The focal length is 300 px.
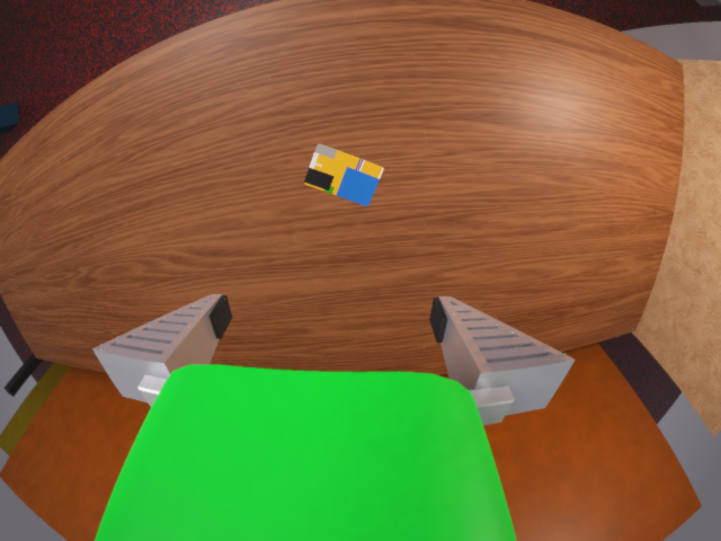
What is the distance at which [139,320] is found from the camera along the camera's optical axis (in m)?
0.46

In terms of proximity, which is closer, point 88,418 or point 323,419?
point 323,419

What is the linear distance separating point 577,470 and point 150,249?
876mm

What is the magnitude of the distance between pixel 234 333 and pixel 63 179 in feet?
1.44

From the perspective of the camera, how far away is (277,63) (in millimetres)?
283

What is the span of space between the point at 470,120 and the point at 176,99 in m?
0.38

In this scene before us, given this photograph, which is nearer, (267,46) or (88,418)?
(267,46)

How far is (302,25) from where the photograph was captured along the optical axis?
26.1 centimetres

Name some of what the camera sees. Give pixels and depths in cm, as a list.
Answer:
- card (343,175): 35.0 cm

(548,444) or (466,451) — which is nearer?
(466,451)

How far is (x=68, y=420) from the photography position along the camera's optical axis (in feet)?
1.72

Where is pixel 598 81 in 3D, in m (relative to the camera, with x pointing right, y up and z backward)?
(0.345, 0.273, -0.270)

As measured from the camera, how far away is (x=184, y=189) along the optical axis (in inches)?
13.85

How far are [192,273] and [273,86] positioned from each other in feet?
0.98

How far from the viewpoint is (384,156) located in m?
0.34

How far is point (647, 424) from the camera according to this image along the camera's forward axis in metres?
0.40

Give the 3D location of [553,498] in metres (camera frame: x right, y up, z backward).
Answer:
(0.356, -0.420, -0.350)

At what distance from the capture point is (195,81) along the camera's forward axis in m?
0.28
